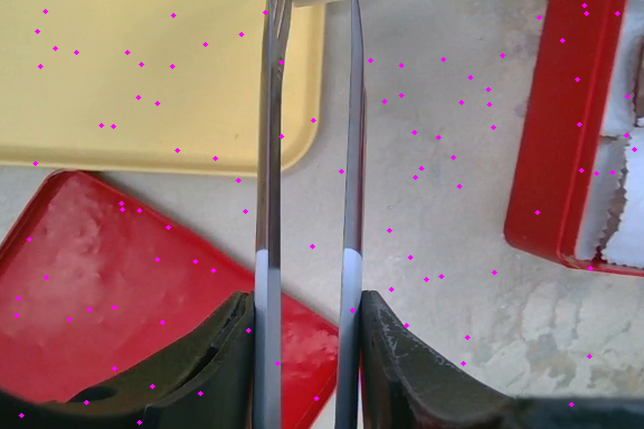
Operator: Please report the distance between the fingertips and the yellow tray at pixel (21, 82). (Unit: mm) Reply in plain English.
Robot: The gap from the gripper tips to the yellow tray at pixel (21, 82) is around 205 mm.
